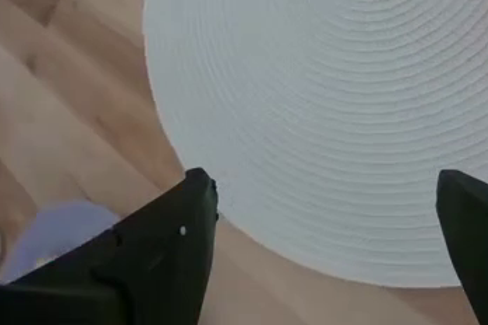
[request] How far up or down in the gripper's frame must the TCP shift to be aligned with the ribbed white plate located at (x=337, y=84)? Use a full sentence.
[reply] The gripper's vertical error to the ribbed white plate located at (x=337, y=84), expressed in its own frame, is 2.2 centimetres down.
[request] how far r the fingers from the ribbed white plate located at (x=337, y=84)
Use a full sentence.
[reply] From the fingertips, the distance to the ribbed white plate located at (x=337, y=84) comes to 15.1 centimetres.
